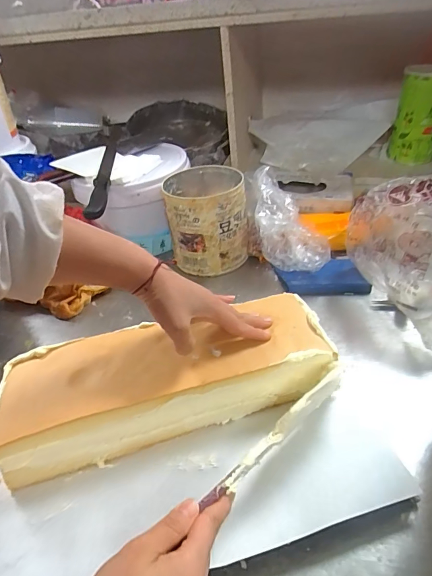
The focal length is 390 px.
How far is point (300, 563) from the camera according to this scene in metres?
0.336

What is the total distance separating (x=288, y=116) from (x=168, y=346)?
0.815 m

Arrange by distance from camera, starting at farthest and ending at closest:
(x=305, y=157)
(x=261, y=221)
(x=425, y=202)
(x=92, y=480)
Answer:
(x=305, y=157) > (x=261, y=221) > (x=425, y=202) > (x=92, y=480)

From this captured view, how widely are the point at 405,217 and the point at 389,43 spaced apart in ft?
1.742

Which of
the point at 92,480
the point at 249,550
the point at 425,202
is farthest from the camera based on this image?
the point at 425,202

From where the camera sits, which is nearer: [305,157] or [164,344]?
[164,344]

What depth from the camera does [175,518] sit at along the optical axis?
0.287 meters

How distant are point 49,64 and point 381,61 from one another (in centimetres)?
94.0

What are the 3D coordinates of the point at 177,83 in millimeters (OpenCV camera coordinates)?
(-107, -581, 1114)

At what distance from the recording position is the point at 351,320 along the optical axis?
1.835 feet

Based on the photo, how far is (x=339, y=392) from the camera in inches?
17.20

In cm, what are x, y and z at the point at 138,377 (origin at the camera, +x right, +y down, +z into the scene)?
(-7.9, 9.2, 40.2)

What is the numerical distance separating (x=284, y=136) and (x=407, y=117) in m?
0.247

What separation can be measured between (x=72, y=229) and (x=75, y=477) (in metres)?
0.249

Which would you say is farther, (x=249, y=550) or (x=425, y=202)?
(x=425, y=202)

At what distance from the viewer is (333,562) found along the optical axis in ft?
1.089

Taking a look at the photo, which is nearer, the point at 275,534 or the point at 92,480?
the point at 275,534

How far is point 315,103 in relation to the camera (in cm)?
97.2

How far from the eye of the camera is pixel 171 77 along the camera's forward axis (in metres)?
1.105

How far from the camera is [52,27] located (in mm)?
750

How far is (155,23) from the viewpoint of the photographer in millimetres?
696

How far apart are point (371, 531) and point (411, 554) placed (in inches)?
1.37

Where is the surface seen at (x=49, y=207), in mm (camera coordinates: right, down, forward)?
(-131, -63, 313)
